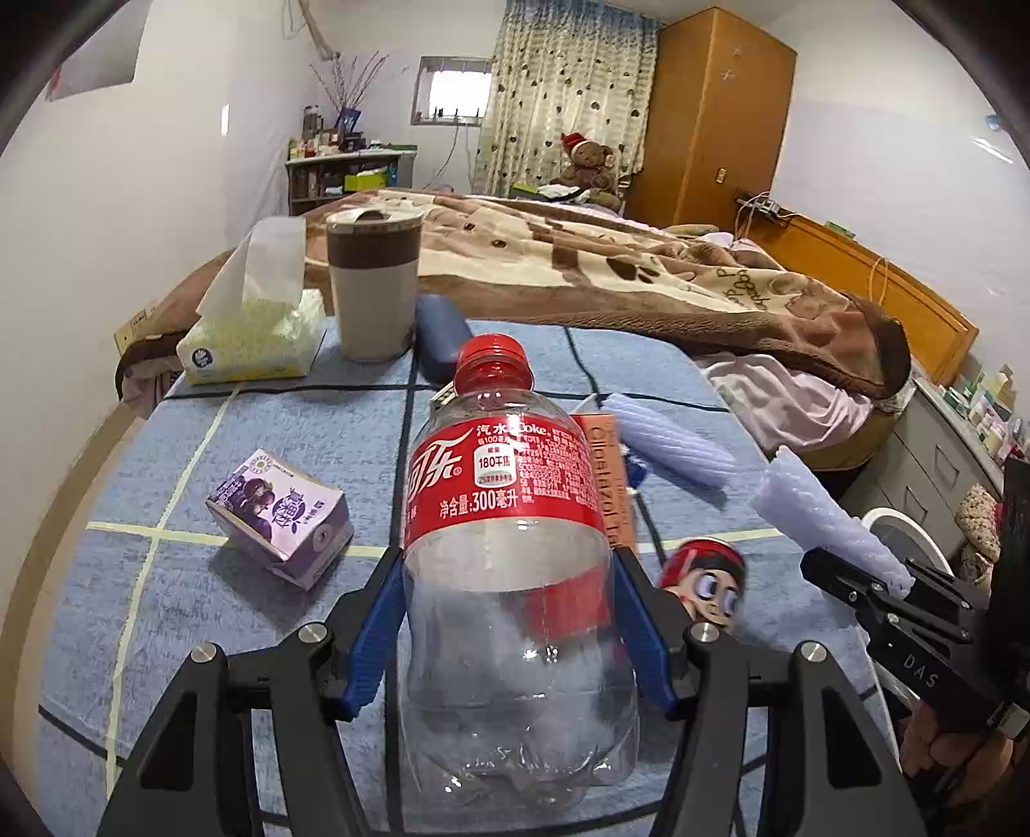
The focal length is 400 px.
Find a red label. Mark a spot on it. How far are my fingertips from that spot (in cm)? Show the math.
Where the fingertips would meet: at (510, 554), depth ≈ 13.1 cm
Red label: at (509, 466), depth ≈ 9.9 cm
Ahead = object depth − fingertip depth = 9.9 − 13.1 = -3.2 cm
Right of the fingertips ≈ 0.0 cm
Down from the fingertips ≈ -3.1 cm
Distance = √(ahead² + right² + down²) = √((-3.2)² + 0.0² + (-3.1)²) = 4.5 cm
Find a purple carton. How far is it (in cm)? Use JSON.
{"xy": [291, 521], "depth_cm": 17.1}
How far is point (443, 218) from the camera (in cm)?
101.5
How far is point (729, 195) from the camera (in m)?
1.542
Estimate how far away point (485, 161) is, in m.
2.028
